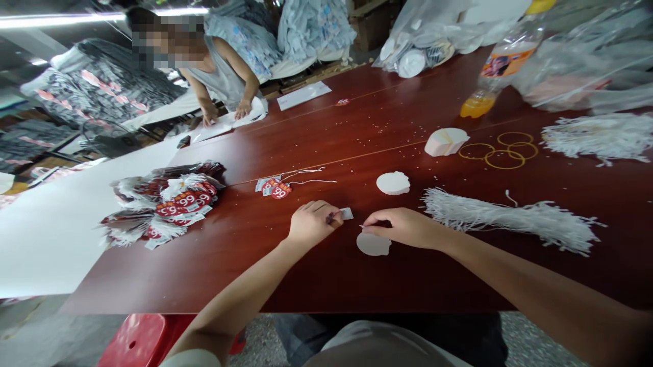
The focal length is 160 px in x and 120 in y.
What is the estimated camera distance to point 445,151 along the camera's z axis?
0.393 meters

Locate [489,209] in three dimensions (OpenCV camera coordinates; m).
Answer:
(0.317, 0.055, 0.302)

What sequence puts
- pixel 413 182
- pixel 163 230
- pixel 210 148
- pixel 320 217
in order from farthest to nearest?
pixel 210 148 → pixel 163 230 → pixel 413 182 → pixel 320 217

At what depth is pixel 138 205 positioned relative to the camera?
1.933 ft

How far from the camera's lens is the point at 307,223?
0.311 meters

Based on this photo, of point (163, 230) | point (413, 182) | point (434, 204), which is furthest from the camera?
point (163, 230)

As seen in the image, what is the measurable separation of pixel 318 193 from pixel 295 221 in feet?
0.474

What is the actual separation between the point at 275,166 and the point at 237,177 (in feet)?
0.592

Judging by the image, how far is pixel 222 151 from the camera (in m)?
0.851

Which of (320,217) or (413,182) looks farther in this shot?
(413,182)

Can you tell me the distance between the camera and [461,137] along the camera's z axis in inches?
14.16

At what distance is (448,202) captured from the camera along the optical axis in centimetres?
33.2

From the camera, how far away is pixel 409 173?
0.410 metres

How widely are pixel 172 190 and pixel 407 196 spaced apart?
2.490 ft

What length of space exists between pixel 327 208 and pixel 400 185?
0.186m

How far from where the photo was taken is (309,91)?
90.2cm

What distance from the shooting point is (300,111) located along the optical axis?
0.816 m

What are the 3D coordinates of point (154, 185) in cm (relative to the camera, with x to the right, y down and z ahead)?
(-63.6, -0.7, 60.7)

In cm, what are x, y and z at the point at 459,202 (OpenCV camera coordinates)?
(28.1, 4.0, 32.5)

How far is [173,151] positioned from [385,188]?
57.02 inches

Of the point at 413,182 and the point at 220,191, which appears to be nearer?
the point at 413,182

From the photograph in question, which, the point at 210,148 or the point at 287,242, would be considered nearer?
the point at 287,242

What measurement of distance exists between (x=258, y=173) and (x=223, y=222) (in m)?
0.255
